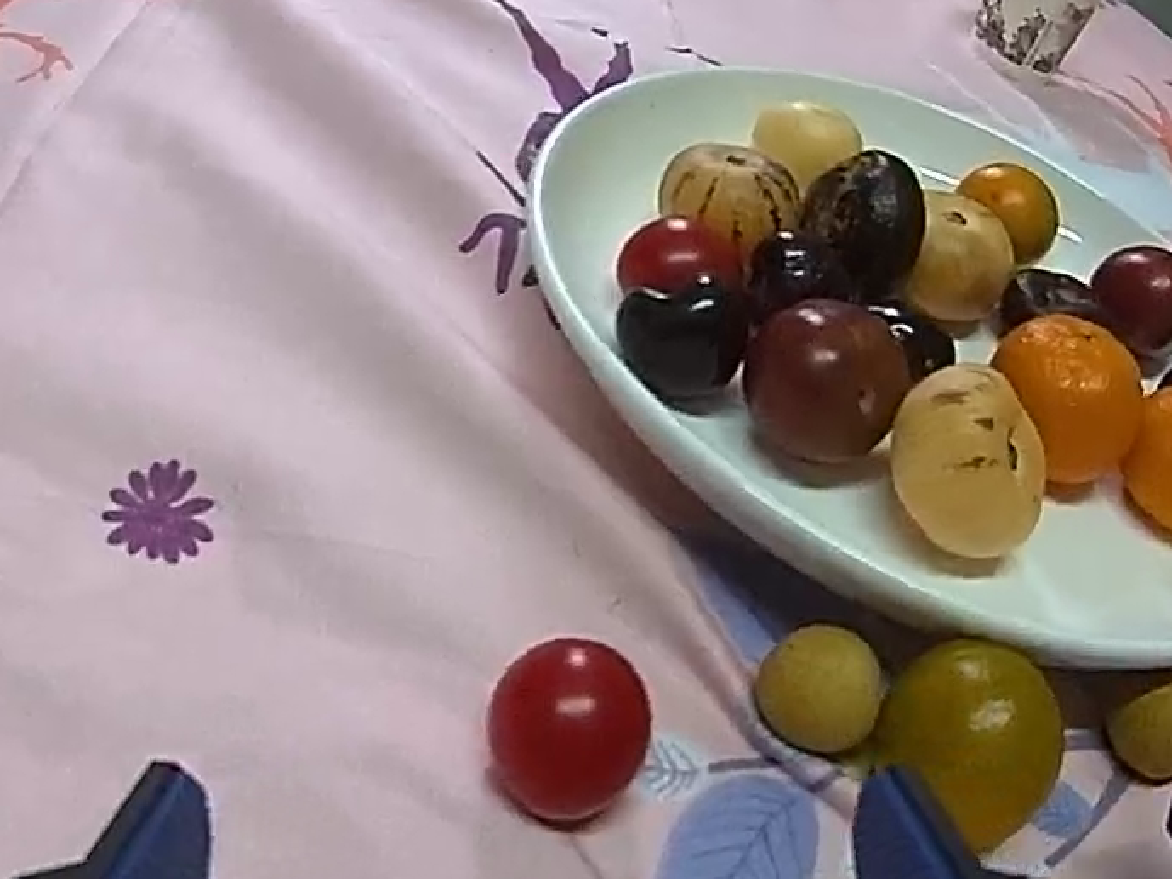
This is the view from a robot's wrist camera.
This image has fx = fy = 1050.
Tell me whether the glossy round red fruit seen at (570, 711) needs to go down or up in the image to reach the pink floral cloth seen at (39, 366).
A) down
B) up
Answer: B)
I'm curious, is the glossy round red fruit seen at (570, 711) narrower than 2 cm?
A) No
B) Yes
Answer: A)
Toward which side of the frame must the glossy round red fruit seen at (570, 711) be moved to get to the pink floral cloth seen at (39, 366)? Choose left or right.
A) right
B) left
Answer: B)
